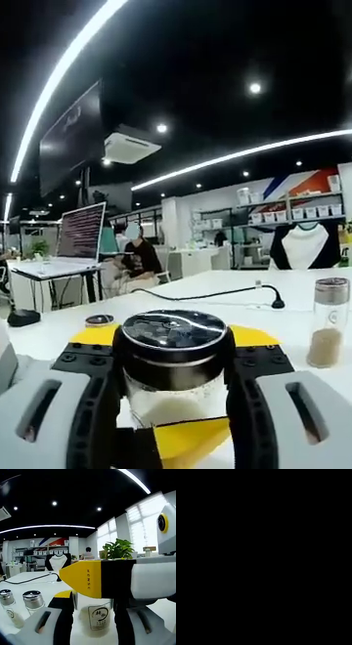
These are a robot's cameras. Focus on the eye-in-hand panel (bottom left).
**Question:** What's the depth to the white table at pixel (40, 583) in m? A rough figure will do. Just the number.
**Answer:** 0.4

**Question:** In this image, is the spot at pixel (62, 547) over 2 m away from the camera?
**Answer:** Yes

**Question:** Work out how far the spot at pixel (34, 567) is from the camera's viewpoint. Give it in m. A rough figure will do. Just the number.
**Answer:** 4.1

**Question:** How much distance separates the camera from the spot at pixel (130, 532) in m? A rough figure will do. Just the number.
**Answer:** 2.3

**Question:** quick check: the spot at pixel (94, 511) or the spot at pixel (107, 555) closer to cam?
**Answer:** spot at pixel (107, 555)

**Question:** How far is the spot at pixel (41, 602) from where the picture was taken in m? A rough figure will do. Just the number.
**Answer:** 0.1

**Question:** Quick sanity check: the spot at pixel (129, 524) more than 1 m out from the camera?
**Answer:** Yes

